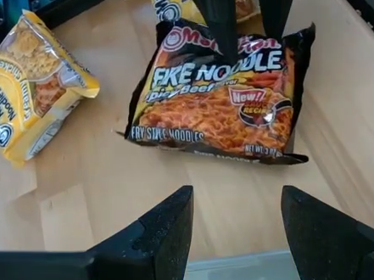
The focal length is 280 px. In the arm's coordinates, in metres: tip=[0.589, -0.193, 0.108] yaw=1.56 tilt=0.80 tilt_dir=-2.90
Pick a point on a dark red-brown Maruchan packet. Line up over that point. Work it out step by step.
Dark red-brown Maruchan packet: at (221, 99)
Going straight down, the gripper lands at: (261, 229)
Gap right in the picture ~ -0.018 m
Gap up in the picture ~ 0.089 m
Picture right, in the arm's axes = (cos(yaw), sin(yaw)) = (cos(1.56), sin(1.56)) = (0.011, 1.000)
Picture up, in the arm's axes = (-sin(yaw), cos(yaw)) = (-1.000, 0.011)
Move = gap right * picture right + gap up * picture up = -0.018 * (0.011, 1.000) + 0.089 * (-1.000, 0.011) = (-0.089, -0.017) m
New position = tip + move = (0.589, -0.193) + (-0.089, -0.017) = (0.500, -0.210) m
Distance to move = sqrt((-0.089)**2 + (-0.017)**2) = 0.091 m
Already lined up (within 0.02 m)? 0.091 >= 0.02, so no
